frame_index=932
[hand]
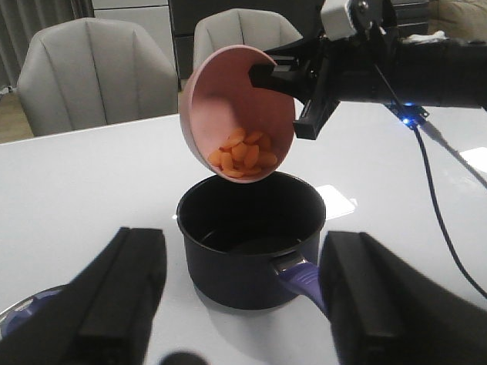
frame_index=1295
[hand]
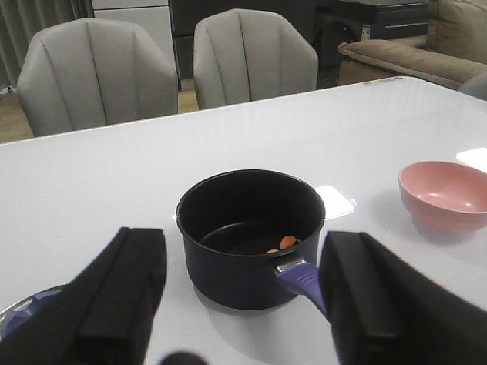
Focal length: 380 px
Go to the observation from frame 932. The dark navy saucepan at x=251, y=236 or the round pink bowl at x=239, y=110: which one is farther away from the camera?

the dark navy saucepan

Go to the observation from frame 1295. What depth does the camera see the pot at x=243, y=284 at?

roughly 389 millimeters

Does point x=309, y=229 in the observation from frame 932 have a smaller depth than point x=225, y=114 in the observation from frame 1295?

yes

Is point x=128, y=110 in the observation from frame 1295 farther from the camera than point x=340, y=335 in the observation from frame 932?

yes

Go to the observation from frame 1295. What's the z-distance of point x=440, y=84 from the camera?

roughly 1385 millimeters

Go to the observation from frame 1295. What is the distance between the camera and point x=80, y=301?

roughly 81 millimeters

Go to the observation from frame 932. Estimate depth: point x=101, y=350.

roughly 78 millimeters

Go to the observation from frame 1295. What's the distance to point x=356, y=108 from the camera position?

roughly 911 millimeters

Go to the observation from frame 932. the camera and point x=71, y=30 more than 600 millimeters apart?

yes

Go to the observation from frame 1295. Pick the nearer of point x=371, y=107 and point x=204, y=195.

point x=204, y=195

